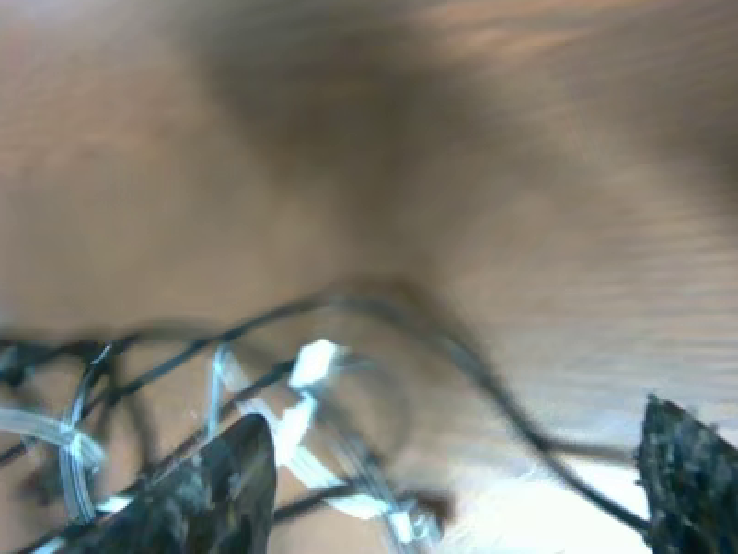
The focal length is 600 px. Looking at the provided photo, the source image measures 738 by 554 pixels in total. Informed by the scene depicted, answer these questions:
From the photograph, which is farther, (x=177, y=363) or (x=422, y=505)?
(x=177, y=363)

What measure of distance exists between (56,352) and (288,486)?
0.759 feet

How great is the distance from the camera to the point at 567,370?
218mm

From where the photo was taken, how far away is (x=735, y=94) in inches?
7.39

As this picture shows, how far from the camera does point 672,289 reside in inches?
7.74

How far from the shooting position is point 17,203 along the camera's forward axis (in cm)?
49.9

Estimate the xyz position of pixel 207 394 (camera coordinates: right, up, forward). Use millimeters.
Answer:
(-87, -64, 342)

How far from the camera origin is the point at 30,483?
0.449 m

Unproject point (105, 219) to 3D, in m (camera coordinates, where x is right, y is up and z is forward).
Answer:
(-0.173, 0.038, 0.419)

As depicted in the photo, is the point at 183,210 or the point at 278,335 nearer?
the point at 278,335

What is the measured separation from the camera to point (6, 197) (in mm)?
511

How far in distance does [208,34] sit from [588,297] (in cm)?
28.1

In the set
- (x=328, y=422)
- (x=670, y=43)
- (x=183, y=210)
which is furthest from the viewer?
(x=183, y=210)

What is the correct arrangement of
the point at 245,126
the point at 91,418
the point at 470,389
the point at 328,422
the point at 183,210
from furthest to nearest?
the point at 91,418 > the point at 183,210 > the point at 245,126 > the point at 328,422 > the point at 470,389

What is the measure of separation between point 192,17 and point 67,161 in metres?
0.153

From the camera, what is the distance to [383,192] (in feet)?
0.911

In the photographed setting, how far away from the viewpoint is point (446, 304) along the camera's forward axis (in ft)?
0.828

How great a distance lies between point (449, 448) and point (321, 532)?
0.271ft

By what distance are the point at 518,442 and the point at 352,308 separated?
0.099m

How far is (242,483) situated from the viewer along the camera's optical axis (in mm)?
92

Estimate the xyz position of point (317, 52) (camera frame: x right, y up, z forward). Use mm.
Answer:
(-26, 117, 312)

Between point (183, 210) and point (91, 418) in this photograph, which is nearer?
point (183, 210)

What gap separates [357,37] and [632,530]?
24.8 cm
